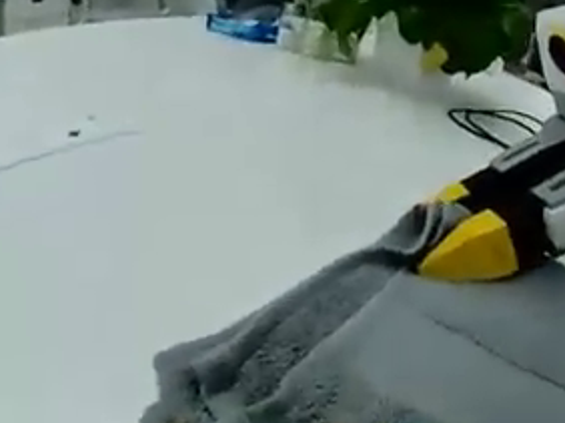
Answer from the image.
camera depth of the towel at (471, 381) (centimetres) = 14.4
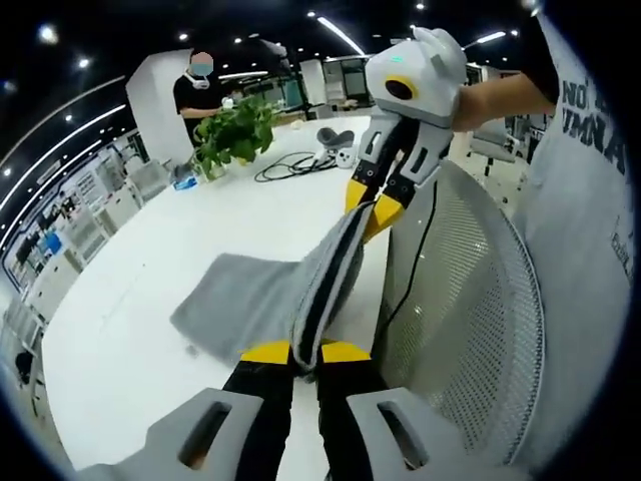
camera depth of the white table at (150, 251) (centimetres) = 51.4
